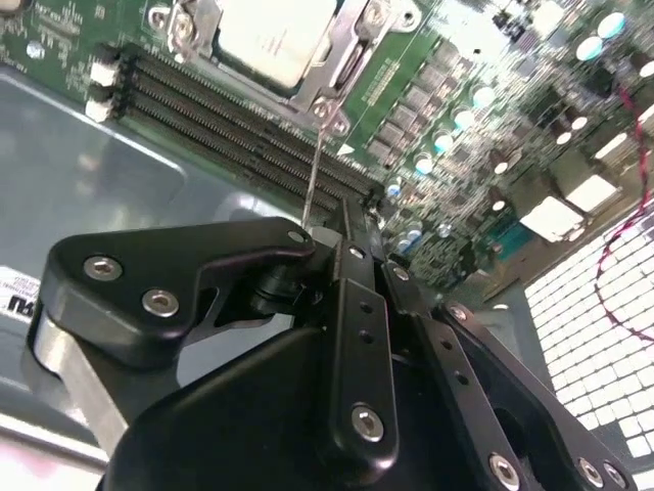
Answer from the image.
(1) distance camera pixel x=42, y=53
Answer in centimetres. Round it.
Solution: 20 cm
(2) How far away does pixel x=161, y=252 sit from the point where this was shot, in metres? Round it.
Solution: 0.08 m
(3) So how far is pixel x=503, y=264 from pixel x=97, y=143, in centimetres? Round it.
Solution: 23 cm
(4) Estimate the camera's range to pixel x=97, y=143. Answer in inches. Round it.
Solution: 8 in
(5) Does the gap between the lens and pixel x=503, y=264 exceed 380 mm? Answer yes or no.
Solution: No
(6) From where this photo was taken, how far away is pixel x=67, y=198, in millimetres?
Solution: 177 mm
